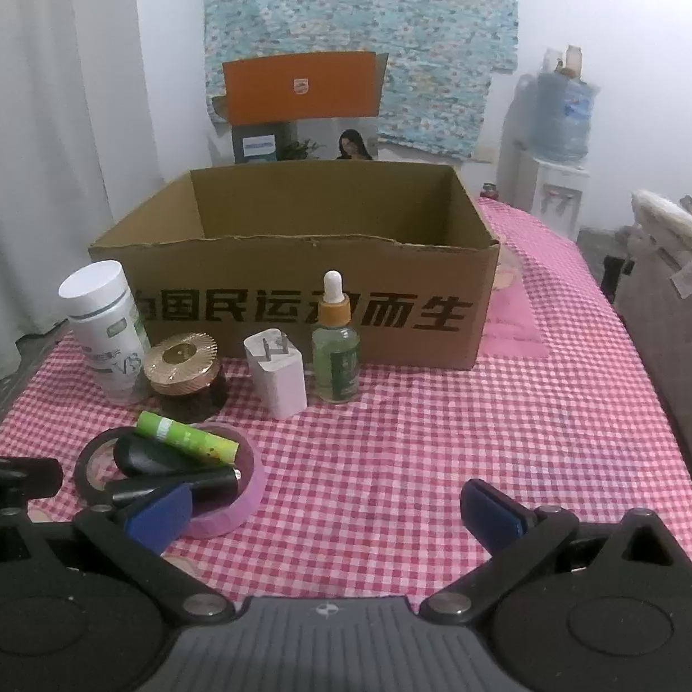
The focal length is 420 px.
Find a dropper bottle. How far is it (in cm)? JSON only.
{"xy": [335, 341], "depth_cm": 26.4}
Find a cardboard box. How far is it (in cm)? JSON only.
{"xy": [229, 252], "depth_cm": 26.7}
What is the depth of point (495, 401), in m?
0.289
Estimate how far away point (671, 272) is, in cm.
49.5
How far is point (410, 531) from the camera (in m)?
0.222
